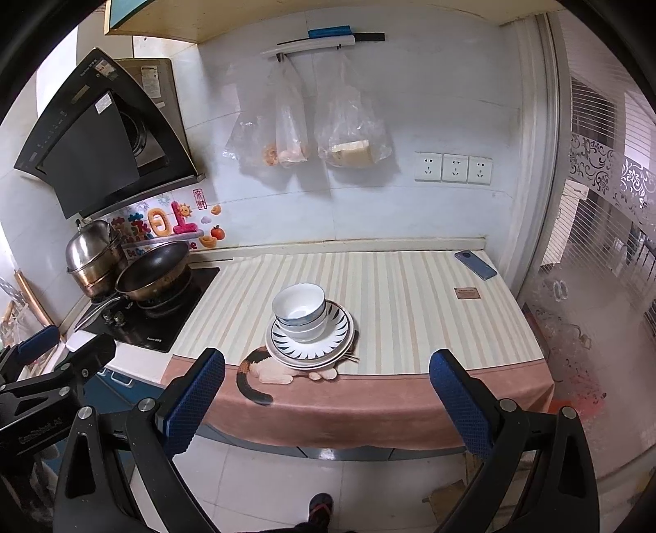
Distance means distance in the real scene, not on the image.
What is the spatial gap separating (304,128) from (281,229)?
37.3cm

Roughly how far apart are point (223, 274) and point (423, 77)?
0.905 meters

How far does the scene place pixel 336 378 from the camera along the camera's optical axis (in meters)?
0.506

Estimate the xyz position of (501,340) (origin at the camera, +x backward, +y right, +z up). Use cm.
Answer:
(-50.3, 42.8, -15.2)

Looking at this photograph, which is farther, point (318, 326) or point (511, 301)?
point (511, 301)

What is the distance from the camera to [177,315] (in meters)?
0.706

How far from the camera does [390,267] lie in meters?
0.782

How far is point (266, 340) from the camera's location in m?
0.551

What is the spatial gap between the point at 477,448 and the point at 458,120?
785mm

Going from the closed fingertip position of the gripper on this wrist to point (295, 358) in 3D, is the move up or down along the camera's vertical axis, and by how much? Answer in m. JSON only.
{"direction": "down", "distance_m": 0.134}

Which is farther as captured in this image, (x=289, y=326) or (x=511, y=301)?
(x=511, y=301)

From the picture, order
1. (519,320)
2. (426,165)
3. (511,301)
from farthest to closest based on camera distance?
(426,165)
(511,301)
(519,320)

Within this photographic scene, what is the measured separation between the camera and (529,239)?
23.41 inches

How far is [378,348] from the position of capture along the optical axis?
1.819 feet

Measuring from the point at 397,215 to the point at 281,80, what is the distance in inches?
21.39

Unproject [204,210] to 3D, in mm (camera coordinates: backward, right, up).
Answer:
(-830, -447, 246)

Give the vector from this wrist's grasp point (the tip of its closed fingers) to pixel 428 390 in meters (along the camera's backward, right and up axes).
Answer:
(-0.321, 0.205, -0.192)

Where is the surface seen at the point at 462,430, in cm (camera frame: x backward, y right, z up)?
(-7.4, 5.2, -5.9)

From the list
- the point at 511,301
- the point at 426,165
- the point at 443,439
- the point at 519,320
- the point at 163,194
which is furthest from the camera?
the point at 163,194

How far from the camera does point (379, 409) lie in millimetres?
438

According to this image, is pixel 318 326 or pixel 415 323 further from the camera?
pixel 415 323

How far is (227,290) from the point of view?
786 millimetres

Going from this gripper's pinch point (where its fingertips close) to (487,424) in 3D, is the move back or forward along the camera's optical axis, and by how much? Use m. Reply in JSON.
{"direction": "back", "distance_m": 0.070}

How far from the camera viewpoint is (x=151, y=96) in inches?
17.31

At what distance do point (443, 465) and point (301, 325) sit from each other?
1.018 m

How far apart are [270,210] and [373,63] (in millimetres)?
568

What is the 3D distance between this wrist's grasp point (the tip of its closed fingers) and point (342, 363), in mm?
432
